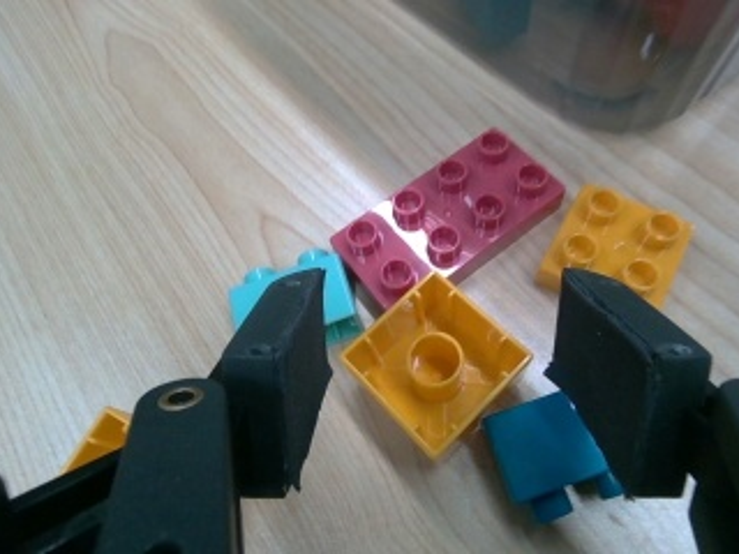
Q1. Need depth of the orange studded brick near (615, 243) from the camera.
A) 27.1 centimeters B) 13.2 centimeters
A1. B) 13.2 centimeters

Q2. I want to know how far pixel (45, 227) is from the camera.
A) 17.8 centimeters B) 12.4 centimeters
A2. A) 17.8 centimeters

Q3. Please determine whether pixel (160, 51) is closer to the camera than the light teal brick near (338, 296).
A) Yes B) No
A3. B) No

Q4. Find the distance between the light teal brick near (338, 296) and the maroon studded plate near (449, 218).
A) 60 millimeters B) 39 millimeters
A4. B) 39 millimeters

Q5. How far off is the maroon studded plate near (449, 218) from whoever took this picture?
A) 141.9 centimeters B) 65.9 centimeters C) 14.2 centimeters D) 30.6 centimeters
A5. C) 14.2 centimeters

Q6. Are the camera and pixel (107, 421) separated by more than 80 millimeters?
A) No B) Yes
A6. B) Yes

